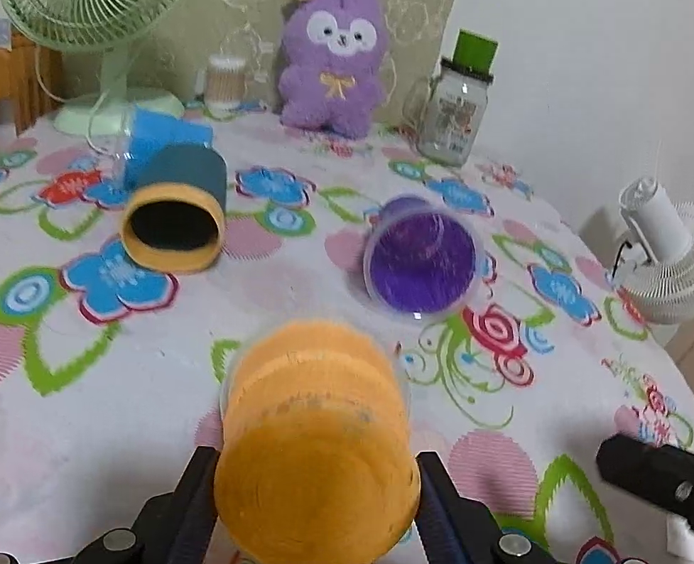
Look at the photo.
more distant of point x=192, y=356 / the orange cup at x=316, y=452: point x=192, y=356
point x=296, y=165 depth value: 0.449 meters
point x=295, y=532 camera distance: 0.088 meters
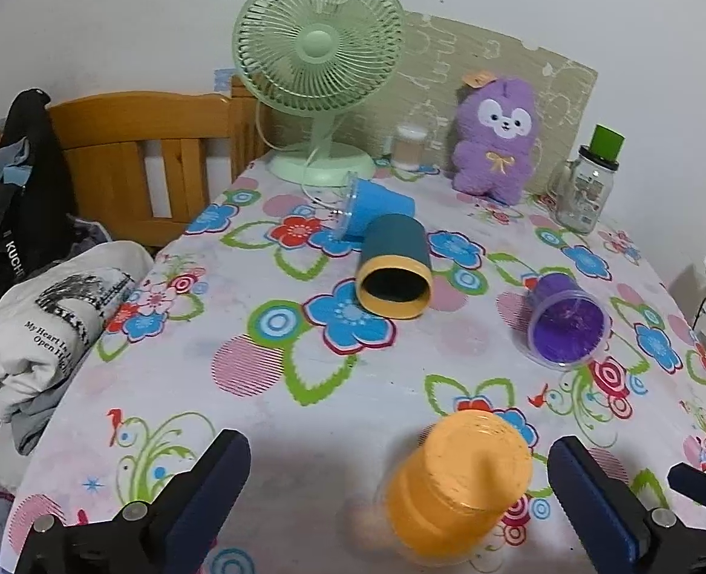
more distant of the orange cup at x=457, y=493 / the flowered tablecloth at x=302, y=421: the flowered tablecloth
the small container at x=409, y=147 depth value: 0.606 meters
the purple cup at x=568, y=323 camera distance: 0.333 meters
